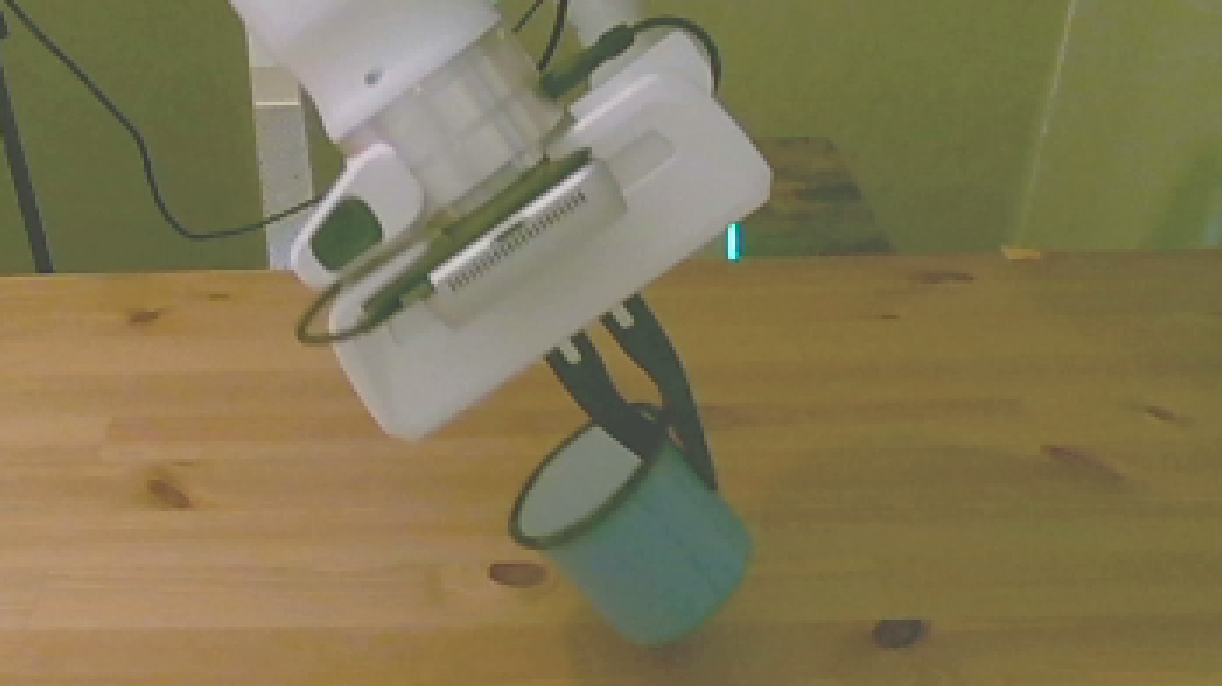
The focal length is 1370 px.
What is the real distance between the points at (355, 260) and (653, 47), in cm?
15.1
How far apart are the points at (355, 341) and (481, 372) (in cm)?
5.6
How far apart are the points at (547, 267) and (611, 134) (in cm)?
6.1
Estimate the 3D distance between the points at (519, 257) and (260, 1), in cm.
14.8
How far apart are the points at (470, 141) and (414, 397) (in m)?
0.12
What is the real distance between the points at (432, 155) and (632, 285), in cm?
10.5
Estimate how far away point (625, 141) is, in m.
0.56
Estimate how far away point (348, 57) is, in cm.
53.2
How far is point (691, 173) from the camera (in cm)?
56.6
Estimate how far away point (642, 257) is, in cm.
57.6
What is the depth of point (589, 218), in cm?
57.2
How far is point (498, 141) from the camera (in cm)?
54.0
